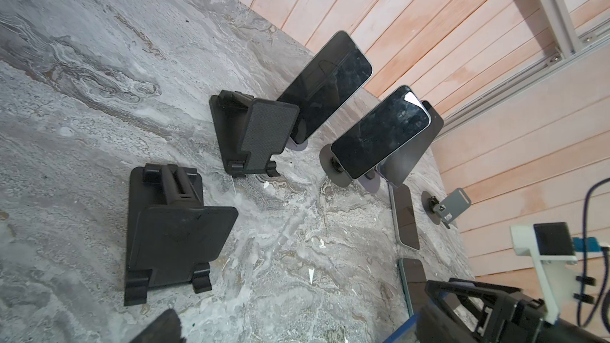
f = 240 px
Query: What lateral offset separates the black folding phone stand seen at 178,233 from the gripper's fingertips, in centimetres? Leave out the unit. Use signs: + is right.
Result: -9
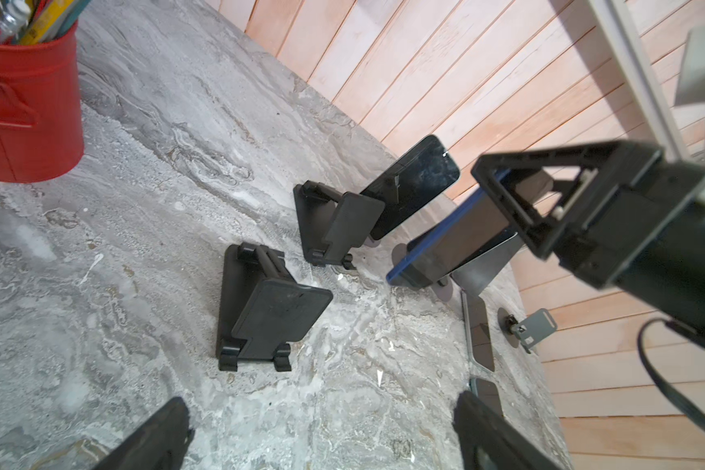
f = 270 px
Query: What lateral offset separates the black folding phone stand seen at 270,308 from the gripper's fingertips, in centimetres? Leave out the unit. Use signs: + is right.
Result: -4
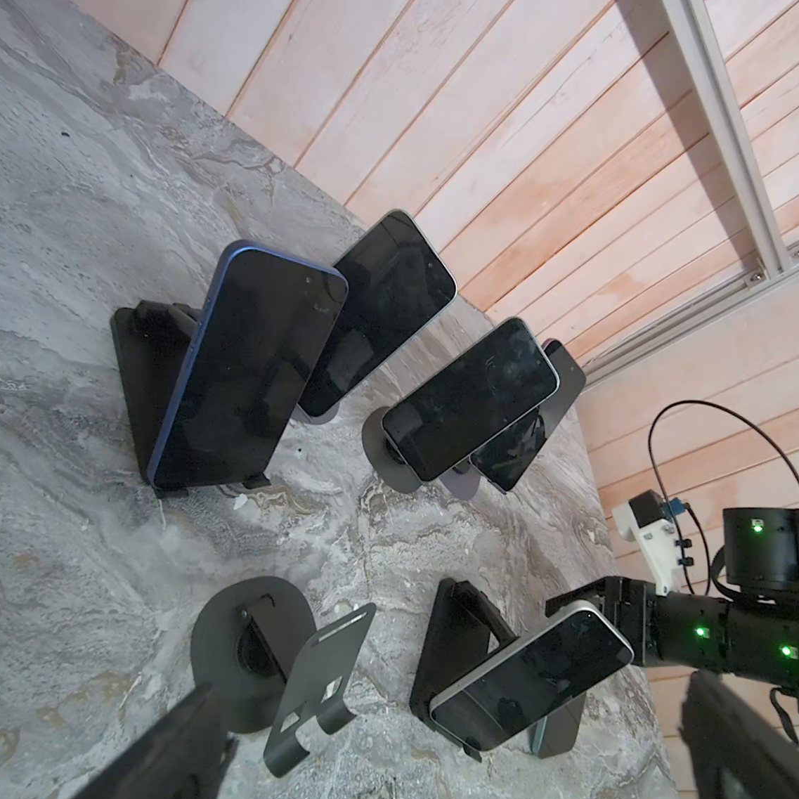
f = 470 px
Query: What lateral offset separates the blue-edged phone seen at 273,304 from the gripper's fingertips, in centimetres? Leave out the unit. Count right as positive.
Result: -9
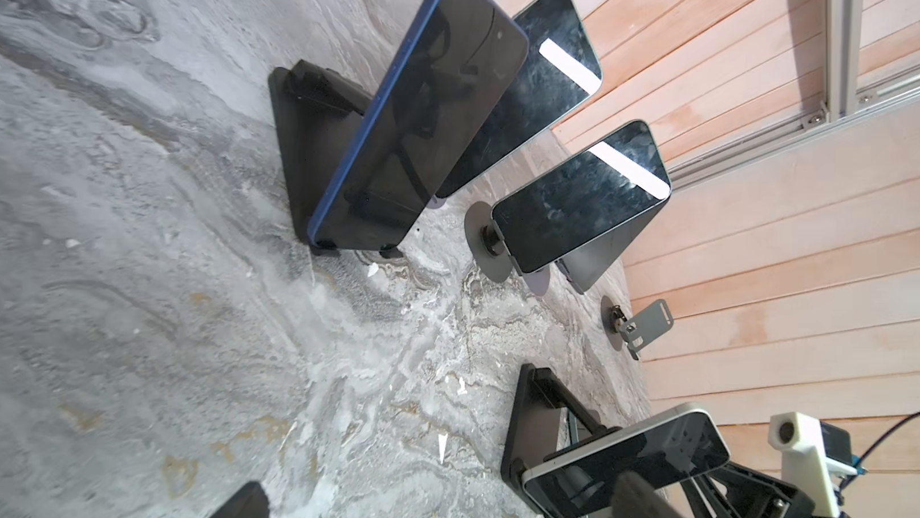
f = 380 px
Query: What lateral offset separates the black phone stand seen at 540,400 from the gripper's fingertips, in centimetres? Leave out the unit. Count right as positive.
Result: 10
